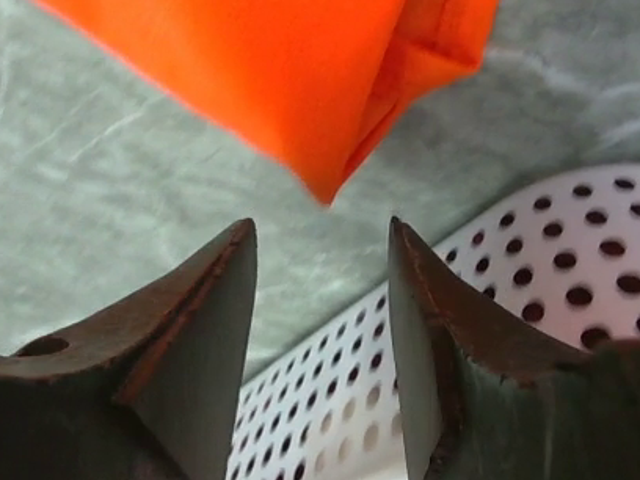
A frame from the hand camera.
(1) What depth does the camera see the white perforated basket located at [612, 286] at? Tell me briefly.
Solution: 14.6 cm.
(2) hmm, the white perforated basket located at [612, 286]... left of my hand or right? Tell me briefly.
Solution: Right.
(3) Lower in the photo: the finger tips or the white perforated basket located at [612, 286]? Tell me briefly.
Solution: The white perforated basket located at [612, 286] is lower in the photo.
